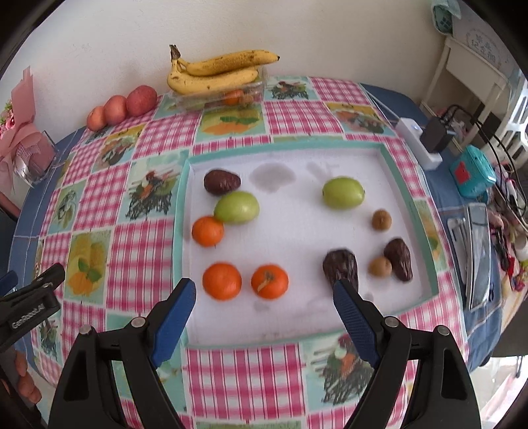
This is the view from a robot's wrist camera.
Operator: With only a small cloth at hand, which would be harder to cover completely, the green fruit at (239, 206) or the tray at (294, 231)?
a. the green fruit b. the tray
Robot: b
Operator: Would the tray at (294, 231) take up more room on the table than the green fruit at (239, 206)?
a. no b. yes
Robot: b
